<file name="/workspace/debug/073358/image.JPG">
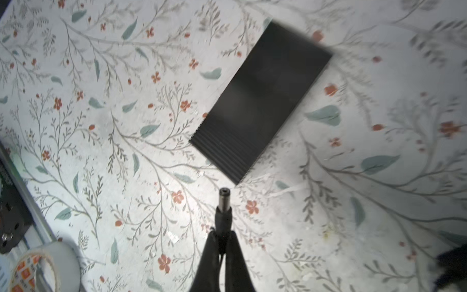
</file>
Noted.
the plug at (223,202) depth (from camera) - 7.7 cm
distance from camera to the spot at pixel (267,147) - 18.7 cm
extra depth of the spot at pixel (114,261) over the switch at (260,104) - 4.8 cm
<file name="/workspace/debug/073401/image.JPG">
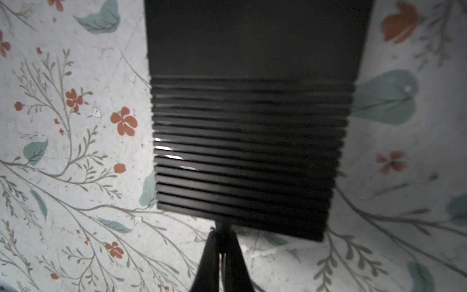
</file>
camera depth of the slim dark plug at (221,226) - 8.8 cm
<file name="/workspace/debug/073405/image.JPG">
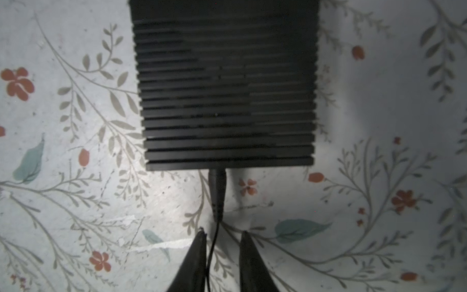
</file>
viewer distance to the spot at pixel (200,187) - 9.7 cm
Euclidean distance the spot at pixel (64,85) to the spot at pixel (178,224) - 9.4 cm
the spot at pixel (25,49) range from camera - 8.0 cm
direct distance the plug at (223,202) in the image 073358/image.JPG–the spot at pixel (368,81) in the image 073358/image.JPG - 18.4 cm
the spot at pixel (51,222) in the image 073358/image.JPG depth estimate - 24.0 cm
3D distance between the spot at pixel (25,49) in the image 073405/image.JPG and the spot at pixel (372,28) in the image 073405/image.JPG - 17.2 cm
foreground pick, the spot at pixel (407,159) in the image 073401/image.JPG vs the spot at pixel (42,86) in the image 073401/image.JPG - the spot at pixel (407,159) in the image 073401/image.JPG
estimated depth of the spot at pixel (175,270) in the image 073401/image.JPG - 12.0 cm
